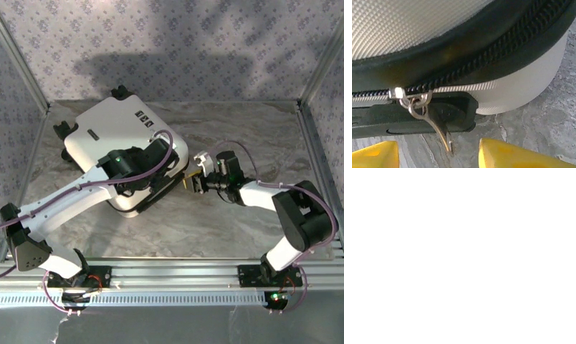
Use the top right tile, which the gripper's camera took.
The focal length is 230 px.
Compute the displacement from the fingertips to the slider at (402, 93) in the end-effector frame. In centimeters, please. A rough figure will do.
1 centimeter to the left, 3 centimeters up and 1 centimeter back.
